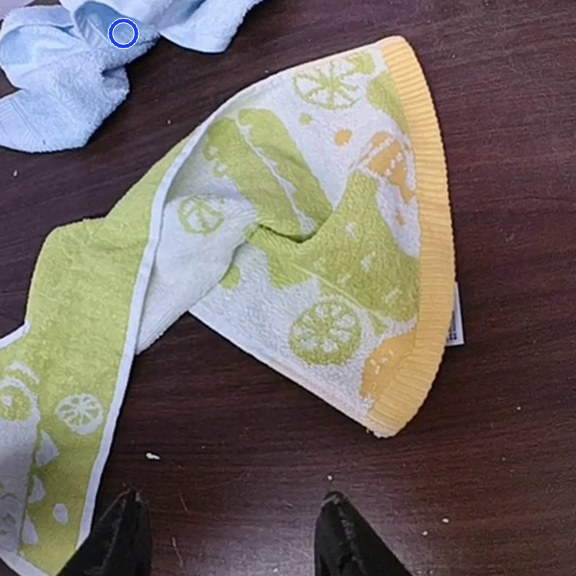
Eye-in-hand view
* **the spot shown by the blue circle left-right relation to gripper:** left
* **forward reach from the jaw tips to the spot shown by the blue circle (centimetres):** 28.8
